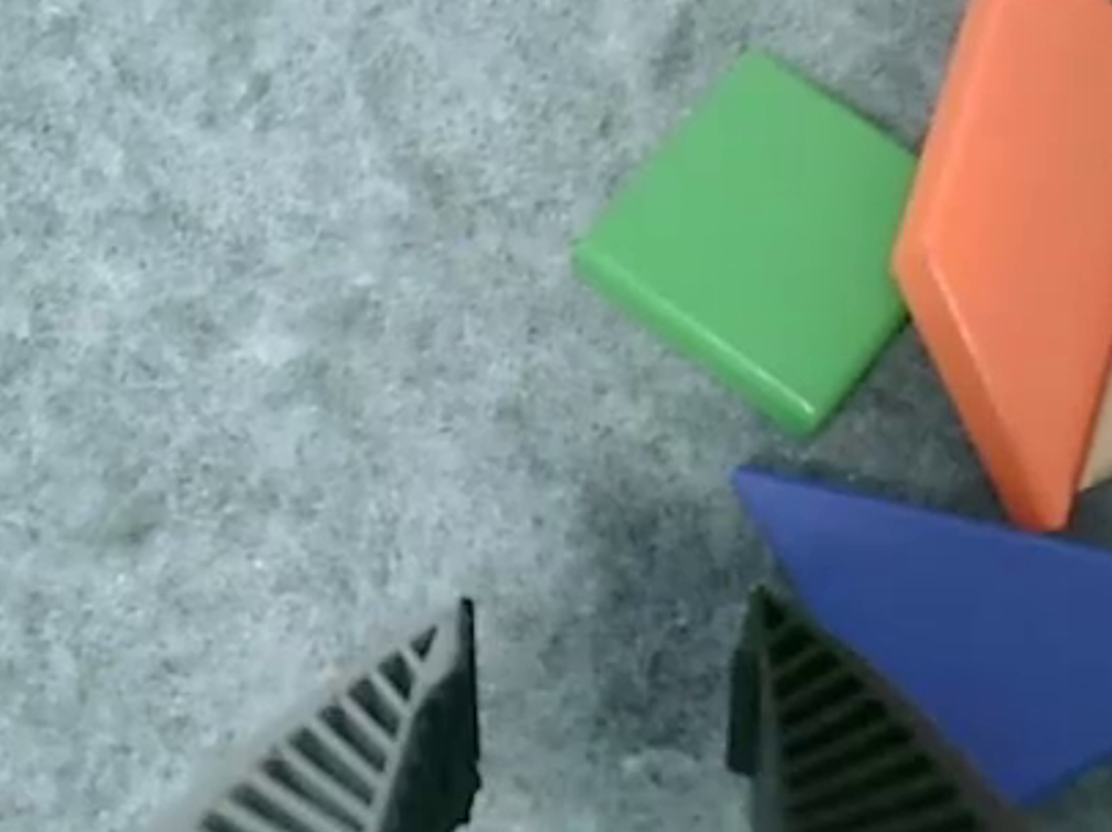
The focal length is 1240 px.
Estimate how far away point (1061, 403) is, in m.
0.12
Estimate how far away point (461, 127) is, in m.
0.15
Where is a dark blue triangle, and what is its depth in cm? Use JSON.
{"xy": [1053, 652], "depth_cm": 12.1}
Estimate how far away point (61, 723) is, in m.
0.16
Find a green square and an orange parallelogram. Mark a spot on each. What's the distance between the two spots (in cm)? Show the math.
Green square: pixel (746, 242), depth: about 13.3 cm
Orange parallelogram: pixel (1044, 151), depth: about 12.3 cm
Offset across the image: about 2.9 cm
Depth offset = 13.3 - 12.3 = 1.0 cm
Straight-line distance = sqrt(offset across the image^2 + depth offset^2) = sqrt(2.9^2 + 1.0^2) = 3.1 cm
